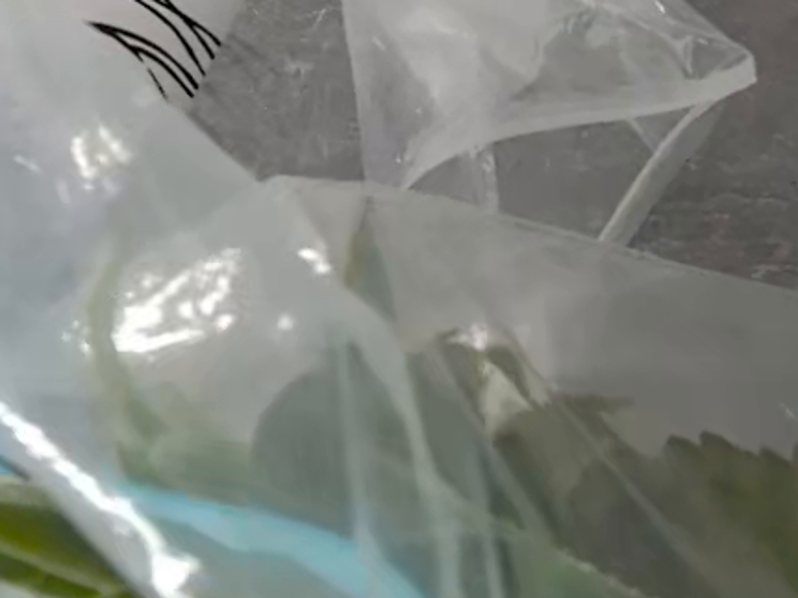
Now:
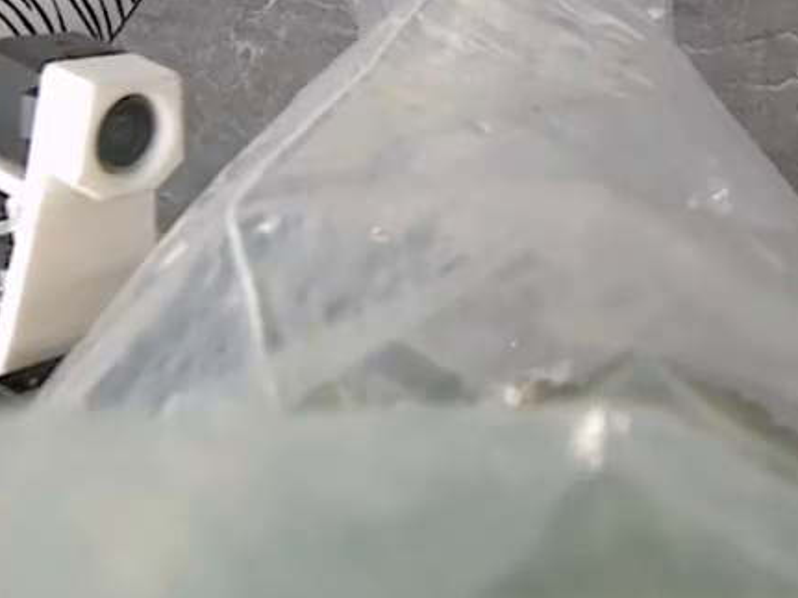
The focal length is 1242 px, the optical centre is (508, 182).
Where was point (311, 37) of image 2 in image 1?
[352, 39]
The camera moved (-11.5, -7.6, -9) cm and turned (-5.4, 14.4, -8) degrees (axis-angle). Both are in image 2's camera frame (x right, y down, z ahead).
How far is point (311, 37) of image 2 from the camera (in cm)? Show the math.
Same point in image 1: (352, 39)
Lens distortion: small, but non-square pixels can throw off triangulation
Estimated depth ≈ 68.7 cm
